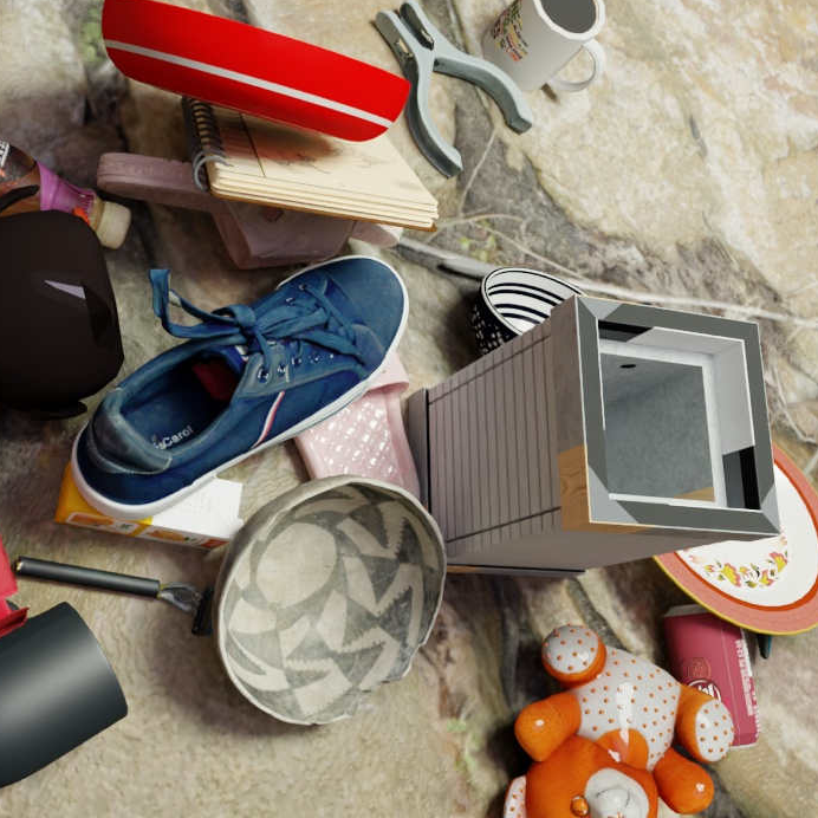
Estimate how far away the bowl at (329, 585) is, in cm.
76.7
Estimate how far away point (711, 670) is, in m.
0.862
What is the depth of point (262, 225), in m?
0.790
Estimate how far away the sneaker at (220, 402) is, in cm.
73.5
